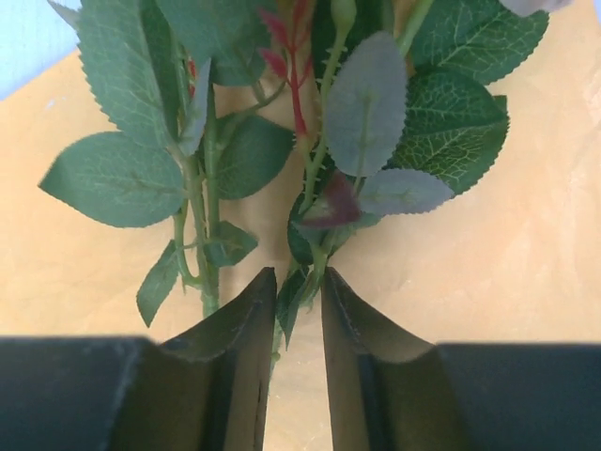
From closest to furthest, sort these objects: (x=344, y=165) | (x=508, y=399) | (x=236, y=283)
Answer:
(x=508, y=399), (x=344, y=165), (x=236, y=283)

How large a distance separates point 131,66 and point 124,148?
0.024 meters

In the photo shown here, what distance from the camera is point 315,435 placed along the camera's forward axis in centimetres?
18.4

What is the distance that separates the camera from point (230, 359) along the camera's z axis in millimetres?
62

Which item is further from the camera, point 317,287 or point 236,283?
point 236,283

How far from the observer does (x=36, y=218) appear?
0.165 meters

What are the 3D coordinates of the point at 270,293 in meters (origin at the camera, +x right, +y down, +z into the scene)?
(-0.010, 0.020, 0.116)

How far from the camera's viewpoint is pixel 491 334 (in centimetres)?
15.6

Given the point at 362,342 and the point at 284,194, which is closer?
the point at 362,342

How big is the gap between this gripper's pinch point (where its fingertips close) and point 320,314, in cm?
2.4

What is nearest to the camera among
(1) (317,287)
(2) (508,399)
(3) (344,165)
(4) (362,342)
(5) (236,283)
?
(2) (508,399)

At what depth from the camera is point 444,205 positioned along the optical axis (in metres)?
0.142

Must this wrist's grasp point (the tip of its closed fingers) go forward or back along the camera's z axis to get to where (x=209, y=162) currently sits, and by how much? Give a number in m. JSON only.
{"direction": "back", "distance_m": 0.025}

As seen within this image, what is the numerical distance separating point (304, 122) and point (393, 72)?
0.042 m

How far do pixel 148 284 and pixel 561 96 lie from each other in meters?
0.156

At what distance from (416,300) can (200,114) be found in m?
0.112

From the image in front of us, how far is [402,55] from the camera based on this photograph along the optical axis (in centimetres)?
10.0

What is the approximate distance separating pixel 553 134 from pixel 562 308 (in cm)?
7.1

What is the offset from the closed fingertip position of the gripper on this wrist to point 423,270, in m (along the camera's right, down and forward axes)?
(0.052, -0.001, 0.002)

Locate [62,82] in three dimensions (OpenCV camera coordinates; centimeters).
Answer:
(-9.5, -5.9, 14.5)

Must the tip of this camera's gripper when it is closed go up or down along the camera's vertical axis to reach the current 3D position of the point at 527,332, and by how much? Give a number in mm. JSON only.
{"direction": "down", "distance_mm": 26}

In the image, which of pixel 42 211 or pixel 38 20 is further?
pixel 42 211

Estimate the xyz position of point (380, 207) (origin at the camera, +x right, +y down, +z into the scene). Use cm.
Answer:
(2.4, -0.7, 11.1)

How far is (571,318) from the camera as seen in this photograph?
15.0cm

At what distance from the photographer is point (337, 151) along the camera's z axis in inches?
4.12

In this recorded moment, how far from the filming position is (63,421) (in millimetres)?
29

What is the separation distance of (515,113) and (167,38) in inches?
4.66
